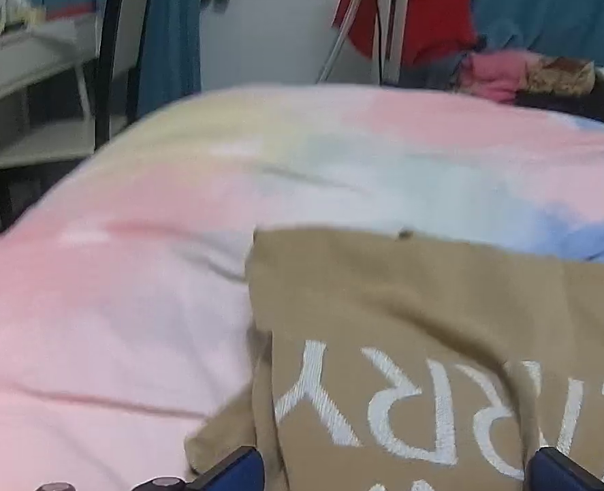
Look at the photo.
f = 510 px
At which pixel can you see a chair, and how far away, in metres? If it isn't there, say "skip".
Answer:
[122, 38], 1.27 m
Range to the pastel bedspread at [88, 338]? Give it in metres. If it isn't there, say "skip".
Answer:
0.26 m
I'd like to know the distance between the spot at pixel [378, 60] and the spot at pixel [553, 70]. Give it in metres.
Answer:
0.55 m
